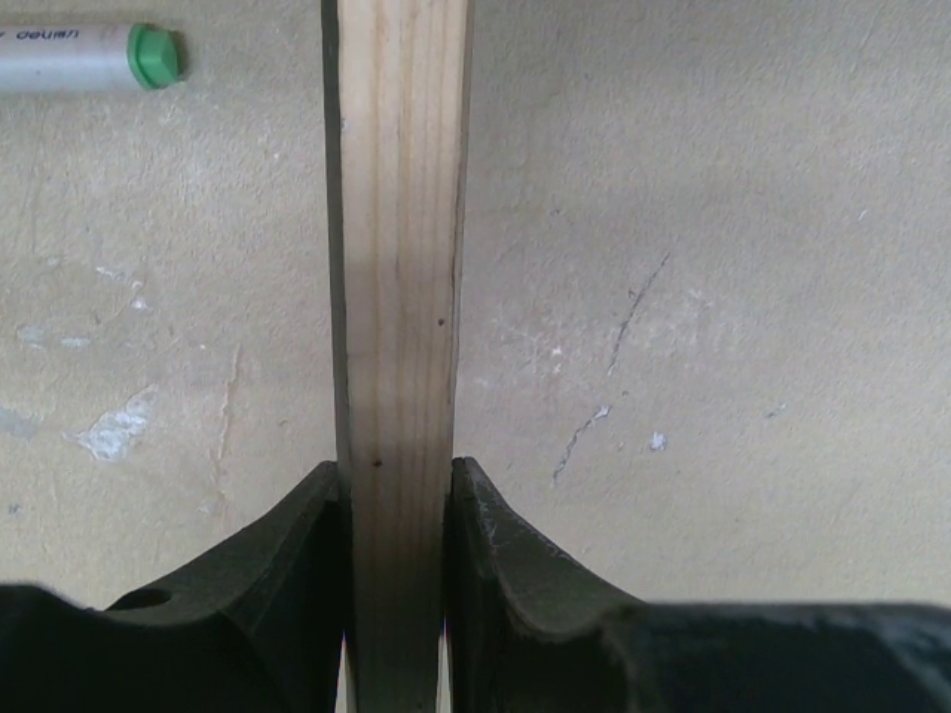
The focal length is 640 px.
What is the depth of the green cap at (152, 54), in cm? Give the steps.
Real size ≈ 1.0 cm
Edge pixels: (128, 58), (176, 52)
Apparent size = √((176 − 128)² + (58 − 52)²) = 48 px
Depth = focal length × real size / apparent size = 640 × 1.0 / 48 = 13.3 cm
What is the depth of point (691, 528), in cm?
20.7
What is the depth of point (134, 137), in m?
0.146
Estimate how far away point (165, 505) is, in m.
0.188
